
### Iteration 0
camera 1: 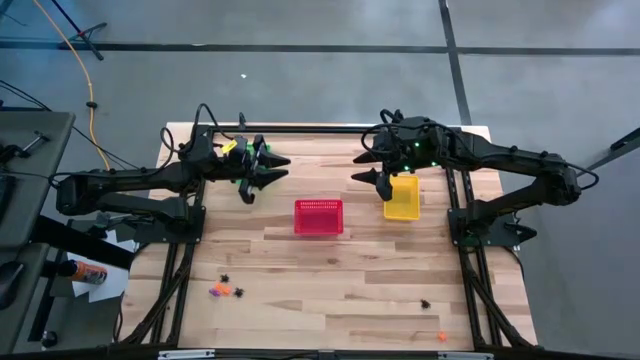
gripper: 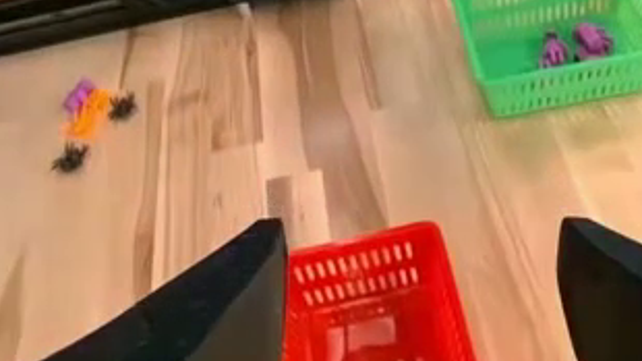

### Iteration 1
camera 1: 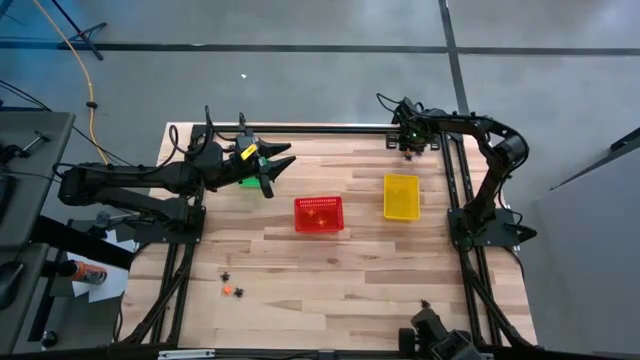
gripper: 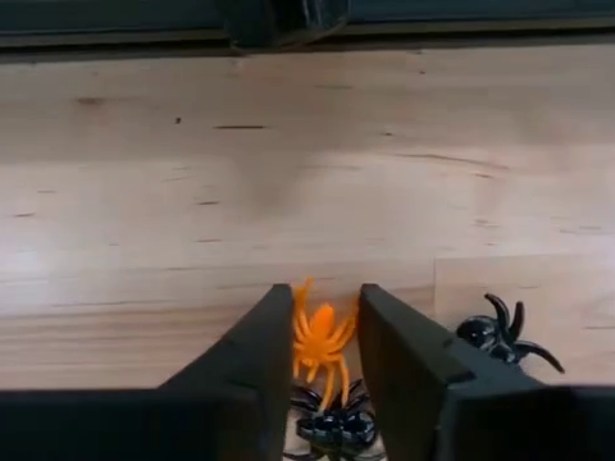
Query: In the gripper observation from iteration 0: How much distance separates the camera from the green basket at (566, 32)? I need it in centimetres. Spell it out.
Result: fifty-five centimetres
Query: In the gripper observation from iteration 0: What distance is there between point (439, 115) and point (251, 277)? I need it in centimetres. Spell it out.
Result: forty-six centimetres
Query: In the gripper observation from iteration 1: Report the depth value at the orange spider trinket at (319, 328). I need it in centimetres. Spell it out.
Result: ten centimetres
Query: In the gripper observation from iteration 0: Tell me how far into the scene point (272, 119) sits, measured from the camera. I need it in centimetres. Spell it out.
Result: fifty-six centimetres
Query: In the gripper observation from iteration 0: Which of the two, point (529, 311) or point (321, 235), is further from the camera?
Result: point (321, 235)
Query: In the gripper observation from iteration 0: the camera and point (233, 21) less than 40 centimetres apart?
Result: nope
